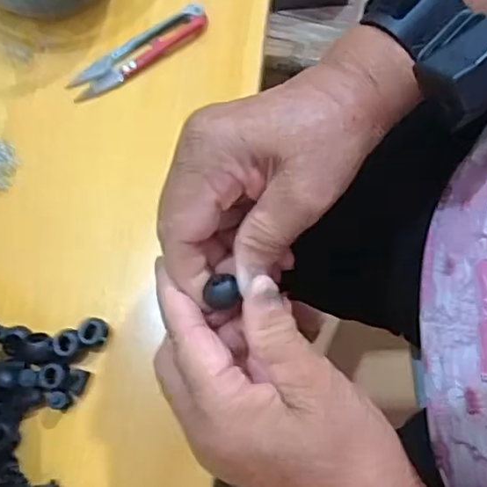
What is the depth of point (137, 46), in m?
0.390
